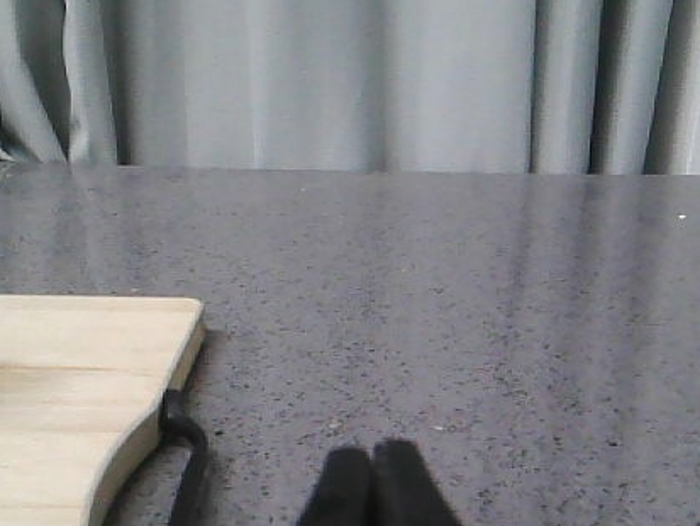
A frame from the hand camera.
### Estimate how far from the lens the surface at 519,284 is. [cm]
45.9 cm.

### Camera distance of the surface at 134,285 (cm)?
45.3 cm.

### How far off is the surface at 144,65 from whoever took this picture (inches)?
27.6 in.

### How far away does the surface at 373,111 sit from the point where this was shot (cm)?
69.7 cm.

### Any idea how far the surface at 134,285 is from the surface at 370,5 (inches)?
13.1 in.

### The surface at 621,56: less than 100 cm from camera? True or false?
True.

